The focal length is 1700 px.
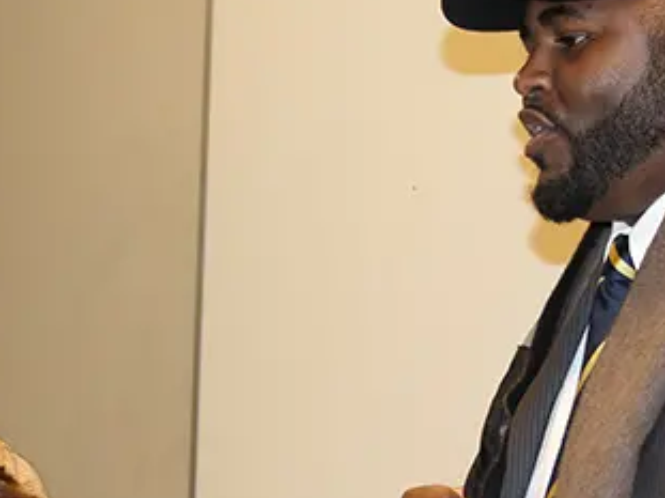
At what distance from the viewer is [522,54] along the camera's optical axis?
8.37 ft

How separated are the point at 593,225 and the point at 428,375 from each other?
897 millimetres

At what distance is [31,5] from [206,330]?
77 cm

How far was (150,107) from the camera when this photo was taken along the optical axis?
9.90 ft

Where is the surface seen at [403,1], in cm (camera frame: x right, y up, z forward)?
(11, 39, 268)

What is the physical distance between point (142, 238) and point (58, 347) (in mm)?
287

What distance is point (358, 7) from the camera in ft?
8.97

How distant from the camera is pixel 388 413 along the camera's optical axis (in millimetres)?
2653

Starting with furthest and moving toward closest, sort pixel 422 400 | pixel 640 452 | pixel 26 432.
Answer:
pixel 26 432
pixel 422 400
pixel 640 452

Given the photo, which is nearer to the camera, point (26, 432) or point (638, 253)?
point (638, 253)

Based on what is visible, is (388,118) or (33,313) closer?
(388,118)

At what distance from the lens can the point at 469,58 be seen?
261 centimetres

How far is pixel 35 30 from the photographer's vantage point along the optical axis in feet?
10.5

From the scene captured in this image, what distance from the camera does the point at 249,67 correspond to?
2.87 m

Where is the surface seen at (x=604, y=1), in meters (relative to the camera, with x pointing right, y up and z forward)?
(0.24, 0.22, 1.51)

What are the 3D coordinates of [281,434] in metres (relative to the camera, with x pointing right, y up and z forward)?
(-0.08, -0.31, 2.79)

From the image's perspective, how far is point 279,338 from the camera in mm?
2805

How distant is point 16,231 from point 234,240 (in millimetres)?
548

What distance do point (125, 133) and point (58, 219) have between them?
8.8 inches

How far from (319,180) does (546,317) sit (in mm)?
1133

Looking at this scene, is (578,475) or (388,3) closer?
(578,475)

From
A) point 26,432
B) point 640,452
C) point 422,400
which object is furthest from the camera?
point 26,432

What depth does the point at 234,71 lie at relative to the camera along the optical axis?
289cm
